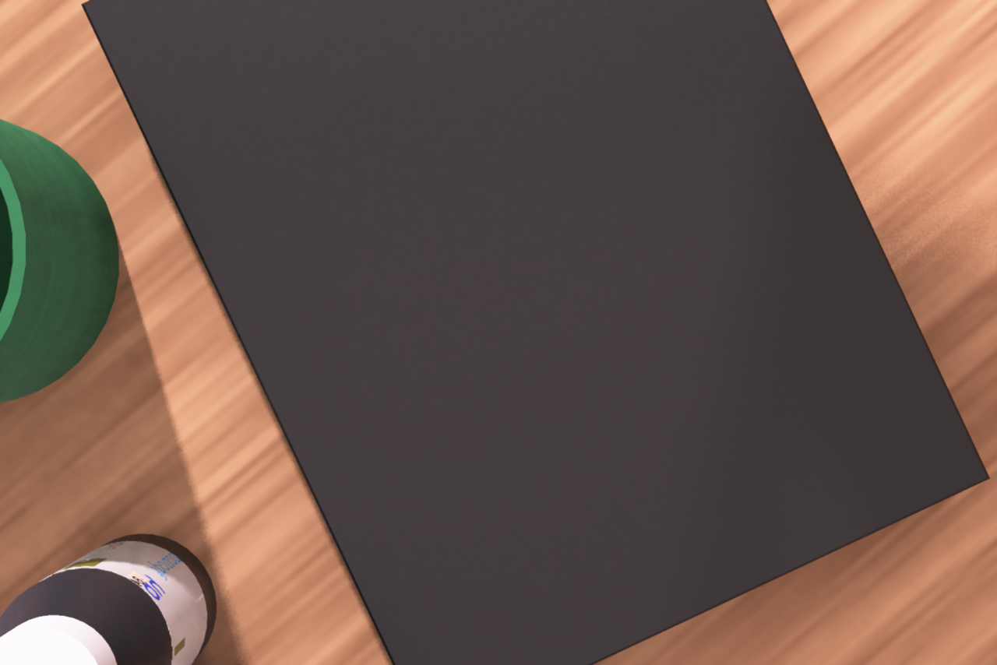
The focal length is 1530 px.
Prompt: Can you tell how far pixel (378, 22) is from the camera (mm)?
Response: Estimated at 410 millimetres.

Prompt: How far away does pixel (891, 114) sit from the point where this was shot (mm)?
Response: It's about 441 millimetres away.

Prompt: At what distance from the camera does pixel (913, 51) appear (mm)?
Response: Pixel (913, 51) sits about 441 millimetres away.

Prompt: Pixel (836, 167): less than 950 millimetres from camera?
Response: Yes

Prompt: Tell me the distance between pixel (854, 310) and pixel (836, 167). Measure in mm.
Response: Roughly 39 millimetres in a straight line.

